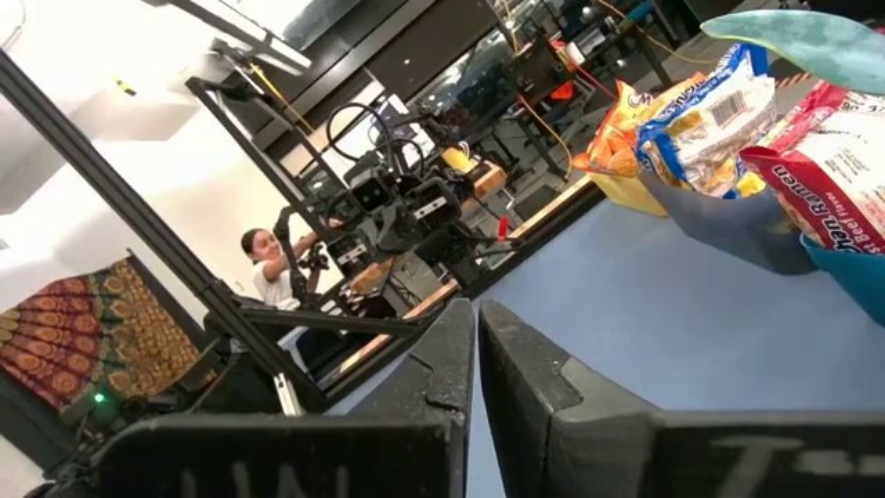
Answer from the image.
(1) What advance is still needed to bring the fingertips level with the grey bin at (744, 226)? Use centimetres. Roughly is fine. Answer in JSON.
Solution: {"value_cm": 24}
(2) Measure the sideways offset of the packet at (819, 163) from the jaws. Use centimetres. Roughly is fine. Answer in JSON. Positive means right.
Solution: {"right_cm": 19}
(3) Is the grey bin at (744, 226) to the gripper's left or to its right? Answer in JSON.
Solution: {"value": "right"}
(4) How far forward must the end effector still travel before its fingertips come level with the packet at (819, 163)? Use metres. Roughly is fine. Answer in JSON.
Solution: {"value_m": 0.14}
